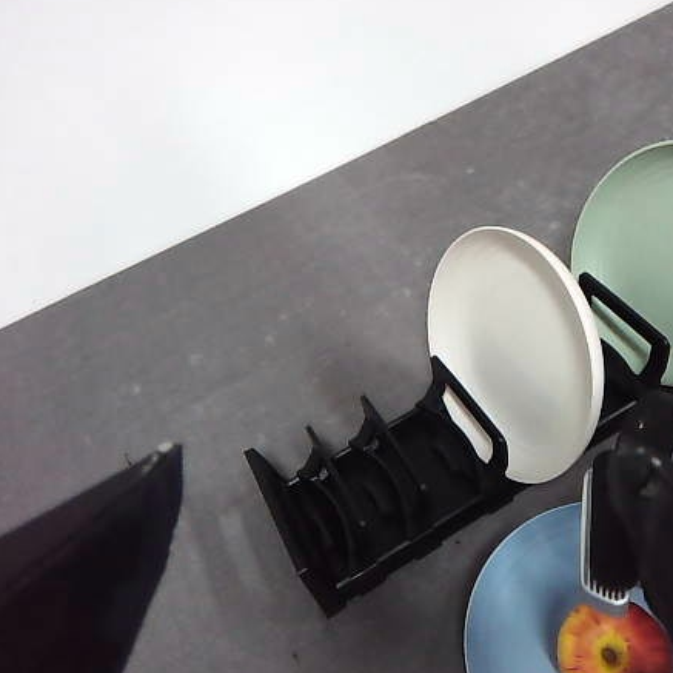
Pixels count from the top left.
* **claw tip to the cream-white plate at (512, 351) distance:** 435 mm
* **sideways move to the rack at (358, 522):** left by 33 mm
* **the rack vertical offset from gripper line, end-effector frame:** down by 268 mm
